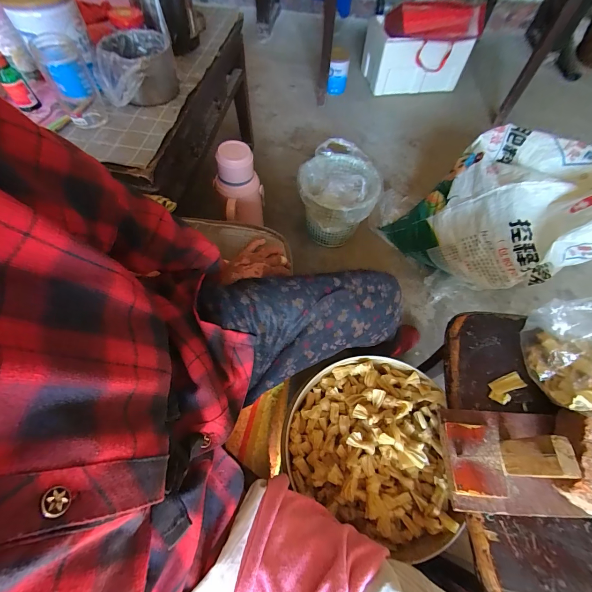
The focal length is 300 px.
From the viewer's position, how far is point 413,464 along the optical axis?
457 millimetres

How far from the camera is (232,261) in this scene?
56.4 cm

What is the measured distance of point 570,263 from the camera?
2.344 ft

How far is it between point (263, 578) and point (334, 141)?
104.6 cm

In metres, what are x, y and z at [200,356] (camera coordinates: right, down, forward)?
(-0.112, 0.071, 0.358)

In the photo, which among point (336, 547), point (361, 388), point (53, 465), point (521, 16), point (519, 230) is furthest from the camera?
point (521, 16)

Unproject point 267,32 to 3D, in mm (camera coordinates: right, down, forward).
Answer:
(-183, -1701, 1963)

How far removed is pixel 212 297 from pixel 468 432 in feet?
1.278

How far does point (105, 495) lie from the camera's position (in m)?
0.189

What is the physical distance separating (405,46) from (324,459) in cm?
179.7

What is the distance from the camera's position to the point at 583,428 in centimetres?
37.0

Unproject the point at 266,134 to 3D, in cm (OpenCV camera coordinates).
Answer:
(-14.6, -79.4, 149.6)

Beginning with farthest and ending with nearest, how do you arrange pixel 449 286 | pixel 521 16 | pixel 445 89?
pixel 521 16 > pixel 445 89 > pixel 449 286

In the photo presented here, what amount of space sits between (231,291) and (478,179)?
74.4cm

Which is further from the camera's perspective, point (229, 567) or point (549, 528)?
point (549, 528)

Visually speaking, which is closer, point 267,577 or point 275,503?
point 267,577

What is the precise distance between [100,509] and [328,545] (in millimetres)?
282

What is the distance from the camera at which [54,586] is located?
0.180m

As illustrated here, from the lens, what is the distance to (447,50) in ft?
4.687

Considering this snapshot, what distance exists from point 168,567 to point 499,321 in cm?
56.2

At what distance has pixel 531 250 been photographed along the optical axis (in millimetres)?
709

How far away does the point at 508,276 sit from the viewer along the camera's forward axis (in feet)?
2.567

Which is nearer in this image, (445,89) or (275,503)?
(275,503)
